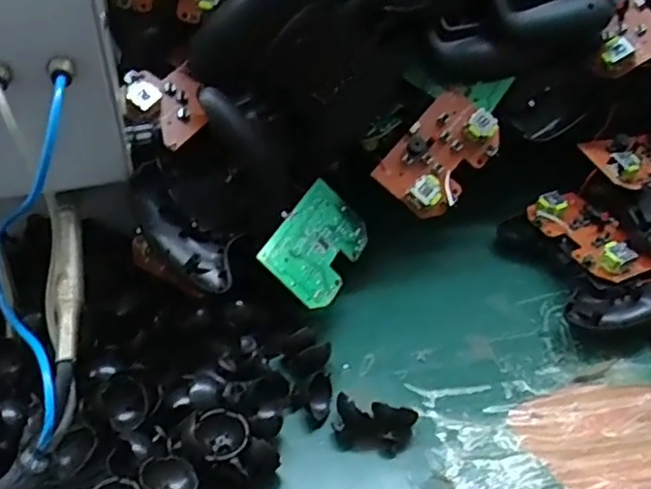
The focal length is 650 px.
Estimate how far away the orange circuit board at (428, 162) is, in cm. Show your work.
Opposite edges: (489, 113), (407, 208)
True size ≈ 8.8 cm
Size in the image = √((489 − 407)² + (208 − 113)²) = 125 px
Distance from the camera = focal length × true size / size in the image = 650 × 8.8 / 125 = 45.8 cm
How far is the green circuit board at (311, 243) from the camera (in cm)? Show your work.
Opposite edges: (352, 209), (285, 287)
True size ≈ 6.8 cm
Size in the image = √((352 − 285)² + (287 − 209)²) = 103 px
Distance from the camera = focal length × true size / size in the image = 650 × 6.8 / 103 = 42.9 cm
